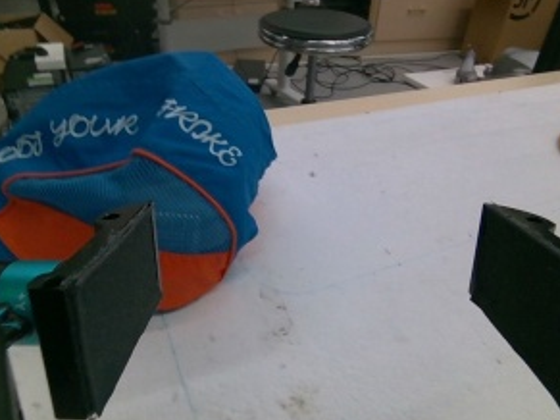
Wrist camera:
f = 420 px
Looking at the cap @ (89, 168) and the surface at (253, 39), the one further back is the surface at (253, 39).
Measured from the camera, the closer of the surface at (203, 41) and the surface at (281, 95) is the surface at (203, 41).
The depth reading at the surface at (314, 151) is 377 mm.
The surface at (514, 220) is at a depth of 89 mm.
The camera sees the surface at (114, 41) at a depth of 2429 mm.
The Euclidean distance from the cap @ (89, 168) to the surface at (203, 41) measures 1721 mm.
